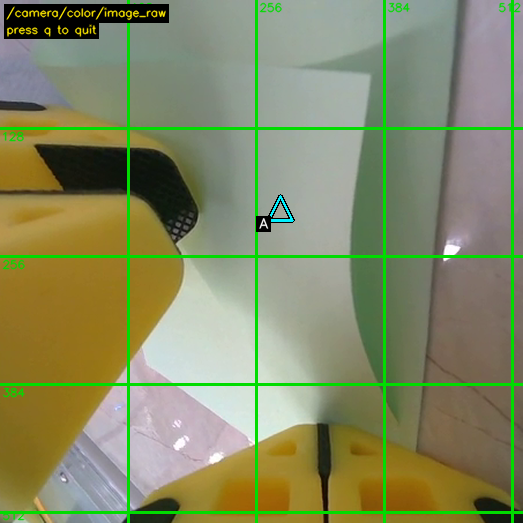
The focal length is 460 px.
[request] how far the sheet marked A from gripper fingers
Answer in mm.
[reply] 52mm
